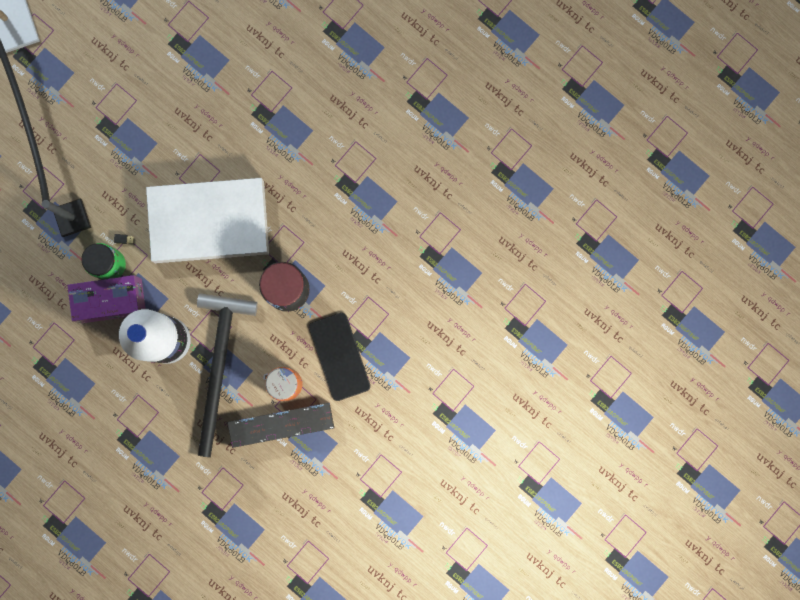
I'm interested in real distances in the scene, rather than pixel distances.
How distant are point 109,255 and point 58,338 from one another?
21.6cm

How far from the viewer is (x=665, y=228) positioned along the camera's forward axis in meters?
2.661

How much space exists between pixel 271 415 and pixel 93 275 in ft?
1.355

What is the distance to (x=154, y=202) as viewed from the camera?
2622 mm

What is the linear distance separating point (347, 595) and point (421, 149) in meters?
0.846

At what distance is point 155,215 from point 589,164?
820 mm

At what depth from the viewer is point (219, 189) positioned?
2.624 meters

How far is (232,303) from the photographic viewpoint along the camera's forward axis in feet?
8.620

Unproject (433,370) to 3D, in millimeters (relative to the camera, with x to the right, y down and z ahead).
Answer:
(63, 132, 2644)

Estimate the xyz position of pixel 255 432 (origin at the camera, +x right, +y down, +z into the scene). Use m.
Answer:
(-0.266, 0.244, 2.601)

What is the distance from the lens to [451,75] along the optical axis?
2682 millimetres

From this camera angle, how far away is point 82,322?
2631 millimetres

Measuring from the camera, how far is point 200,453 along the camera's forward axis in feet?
8.568

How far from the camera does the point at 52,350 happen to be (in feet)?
8.690
